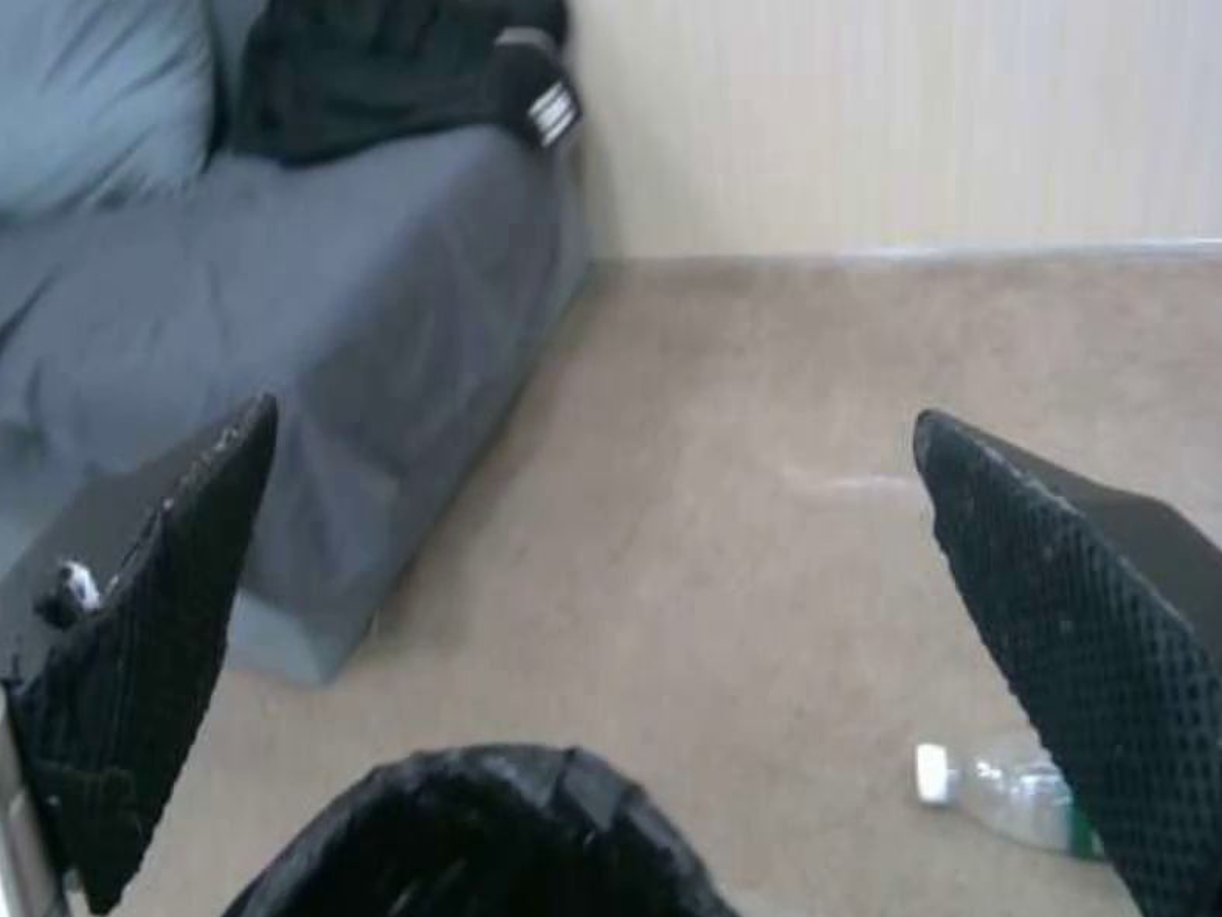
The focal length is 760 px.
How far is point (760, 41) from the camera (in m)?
1.035
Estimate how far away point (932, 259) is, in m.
1.034
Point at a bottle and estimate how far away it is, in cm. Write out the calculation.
Location: (999, 790)
Endpoints: (999, 834), (1026, 750)
Apparent size = sqrt((1026 - 999)^2 + (834 - 750)^2) = 88 px
True size ≈ 5.9 cm
Distance = focal length * true size / apparent size = 760 * 5.9 / 88 = 51.0 cm
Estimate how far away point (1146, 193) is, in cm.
90.8
